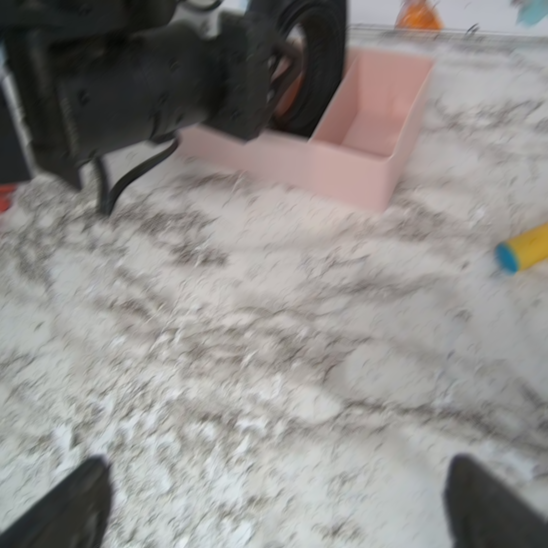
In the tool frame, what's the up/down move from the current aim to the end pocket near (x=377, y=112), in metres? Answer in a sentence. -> That's 0.072 m up, gripper frame.
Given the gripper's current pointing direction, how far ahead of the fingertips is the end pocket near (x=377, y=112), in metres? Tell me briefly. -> Estimated 0.334 m.
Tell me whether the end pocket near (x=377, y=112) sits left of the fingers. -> no
